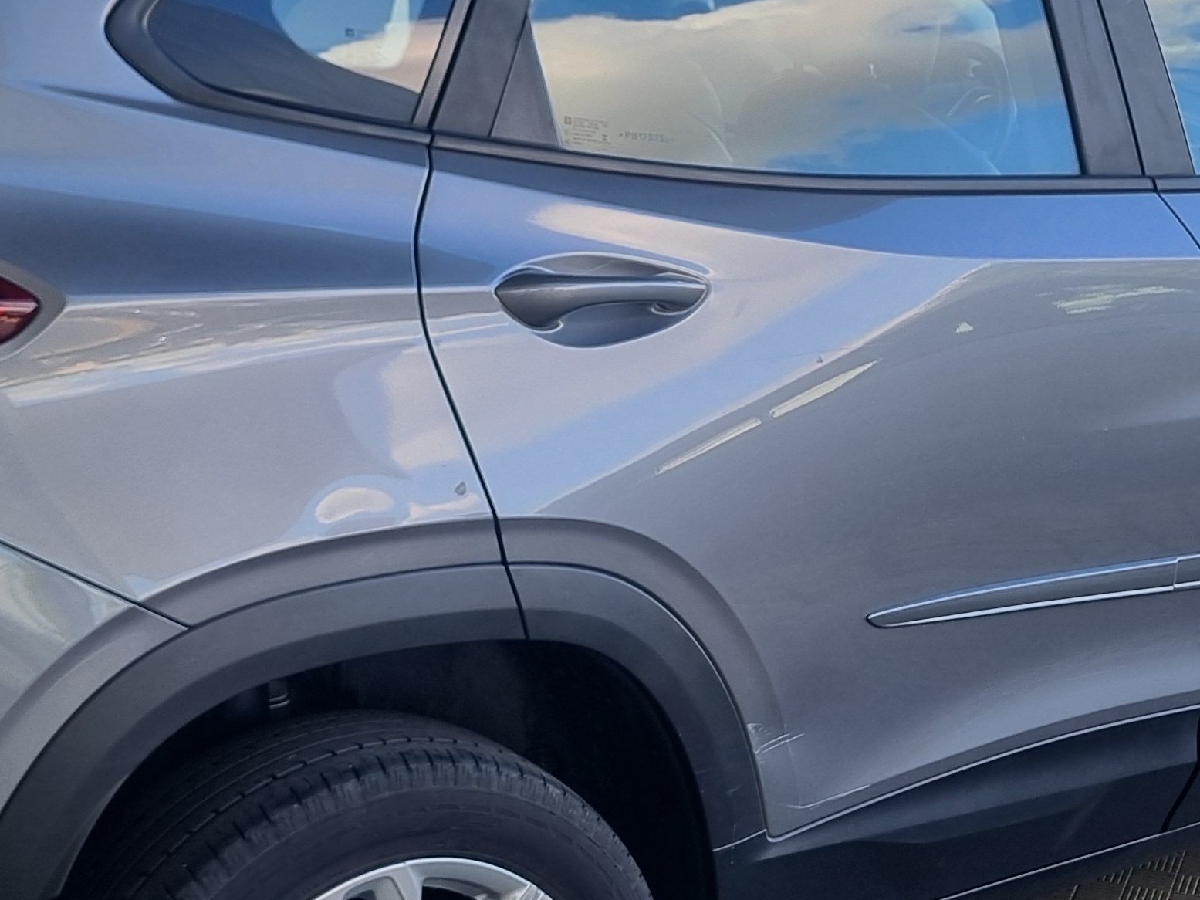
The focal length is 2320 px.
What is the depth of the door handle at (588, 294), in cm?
215.9
